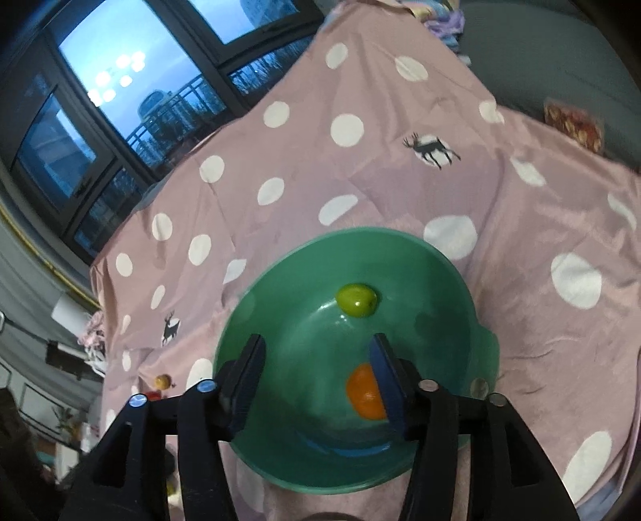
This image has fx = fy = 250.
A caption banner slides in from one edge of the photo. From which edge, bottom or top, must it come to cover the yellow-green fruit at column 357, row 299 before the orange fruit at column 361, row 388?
top
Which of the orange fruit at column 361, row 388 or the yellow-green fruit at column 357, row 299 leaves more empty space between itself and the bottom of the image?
the yellow-green fruit
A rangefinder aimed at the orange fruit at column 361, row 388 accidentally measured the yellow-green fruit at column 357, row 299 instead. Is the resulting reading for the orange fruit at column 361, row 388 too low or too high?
too high
